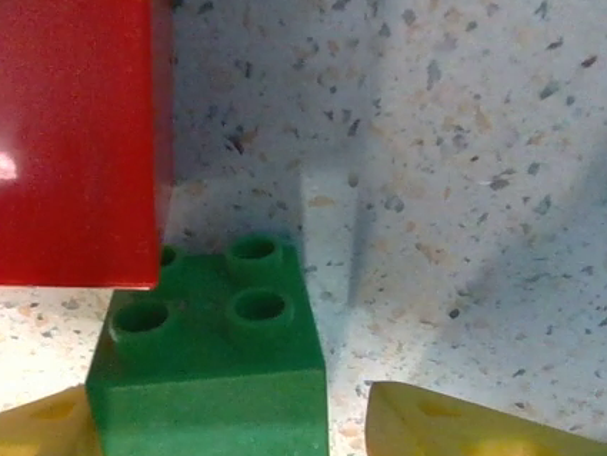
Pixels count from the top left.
1. To put the red brick @ 4,97 at the green brick @ 212,412, which way in the frame must it move? Answer with up or down. Format: JSON
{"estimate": "down"}
2. Is the red brick @ 4,97 positioned left of the gripper? Format: JSON
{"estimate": true}
3. In terms of the image's left and right, which way does the green brick @ 212,412 go to reach the red brick @ 4,97? Format: JSON
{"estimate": "left"}
